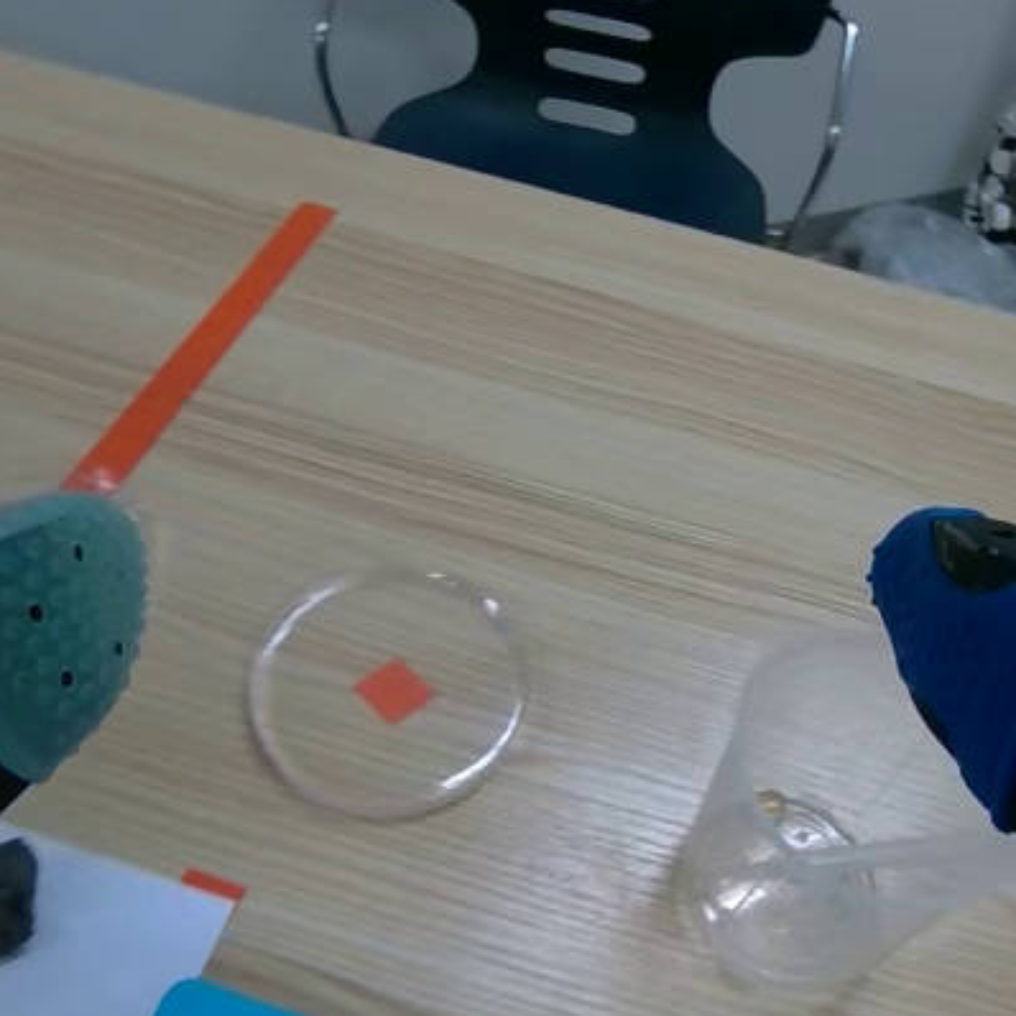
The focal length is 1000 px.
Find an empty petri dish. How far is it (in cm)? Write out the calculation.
Location: (386, 690)
Endpoints: (248, 694), (524, 694)
Apparent size = 524 − 248 = 276 px
Real size ≈ 9.2 cm
Distance = focal length × real size ÷ apparent size = 1000 × 9.2 ÷ 276 = 33.3 cm
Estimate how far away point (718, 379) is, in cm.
46.3
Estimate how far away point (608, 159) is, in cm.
109.5
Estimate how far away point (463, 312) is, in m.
0.467
